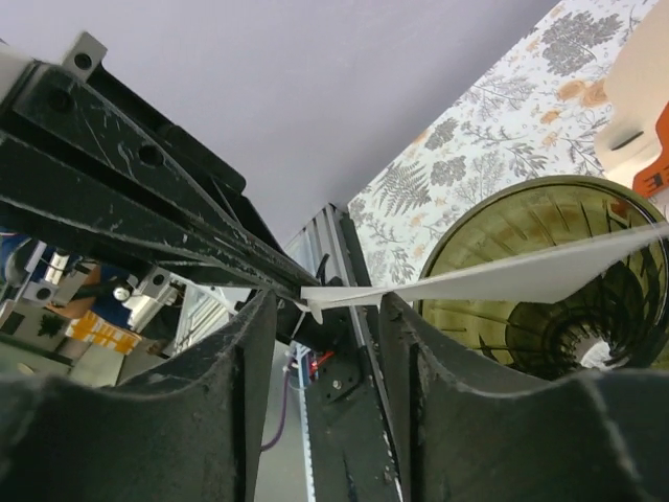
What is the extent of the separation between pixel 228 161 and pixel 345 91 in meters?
0.240

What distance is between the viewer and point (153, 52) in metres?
0.613

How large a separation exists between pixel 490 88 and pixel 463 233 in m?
0.494

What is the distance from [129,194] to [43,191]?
2.8cm

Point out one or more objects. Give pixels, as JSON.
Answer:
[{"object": "filter", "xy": [524, 274]}]

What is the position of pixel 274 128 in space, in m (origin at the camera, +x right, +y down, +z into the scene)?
(-0.102, -0.216, 0.712)

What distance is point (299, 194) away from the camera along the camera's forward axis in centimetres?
79.8

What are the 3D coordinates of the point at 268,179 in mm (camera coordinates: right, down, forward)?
(-121, -137, 769)

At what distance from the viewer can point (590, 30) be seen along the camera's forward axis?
1.676 feet

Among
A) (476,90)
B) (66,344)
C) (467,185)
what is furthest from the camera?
(66,344)

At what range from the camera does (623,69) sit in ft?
1.071

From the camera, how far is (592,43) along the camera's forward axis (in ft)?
1.632

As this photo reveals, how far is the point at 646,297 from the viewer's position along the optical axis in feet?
0.492

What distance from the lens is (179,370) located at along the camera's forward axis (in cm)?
8.1

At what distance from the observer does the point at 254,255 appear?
0.162 metres

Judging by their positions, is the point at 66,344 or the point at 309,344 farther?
the point at 66,344

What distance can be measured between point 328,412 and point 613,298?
398 millimetres

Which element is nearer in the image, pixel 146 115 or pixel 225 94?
pixel 146 115
